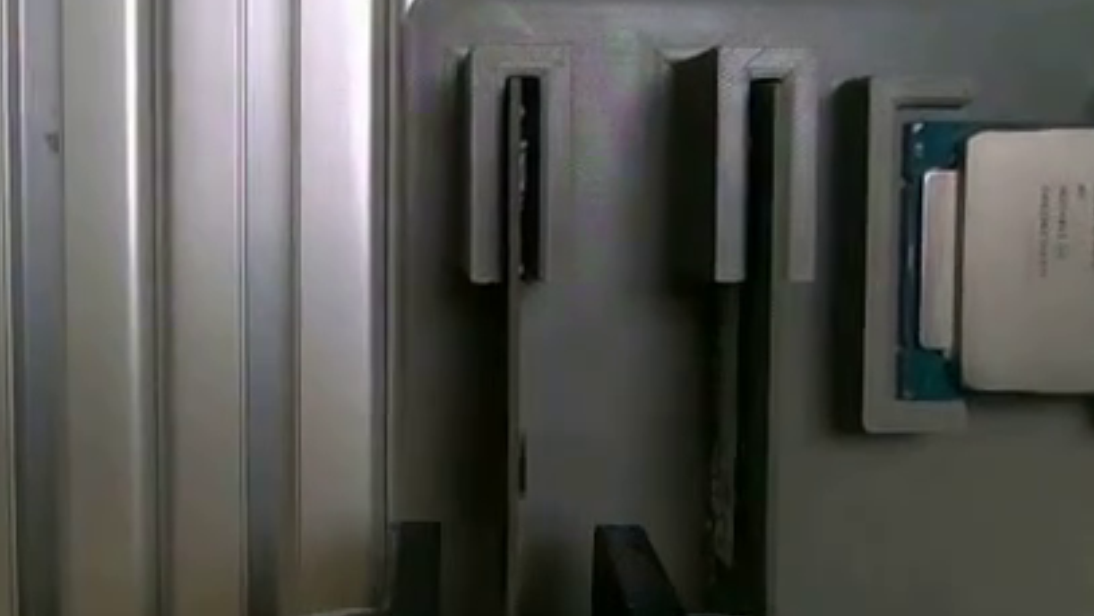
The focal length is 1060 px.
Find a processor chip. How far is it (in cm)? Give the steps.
Location: (1071, 283)
Opposite edges: (1073, 130), (1073, 391)
Size in the image = 391 - 130 = 261 px
Real size ≈ 4.2 cm
Depth = focal length · real size / size in the image = 1060 · 4.2 / 261 = 17.1 cm
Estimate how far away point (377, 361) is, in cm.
18.6
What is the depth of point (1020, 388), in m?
0.169
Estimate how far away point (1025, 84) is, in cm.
18.0
